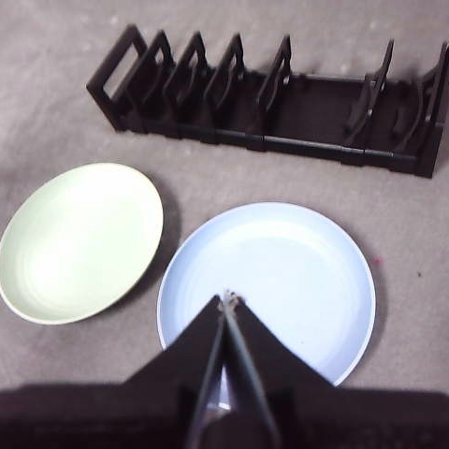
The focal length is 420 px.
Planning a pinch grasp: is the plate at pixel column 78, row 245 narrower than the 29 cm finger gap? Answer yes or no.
Yes
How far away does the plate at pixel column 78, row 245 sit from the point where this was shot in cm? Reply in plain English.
Approximately 49.7 cm.
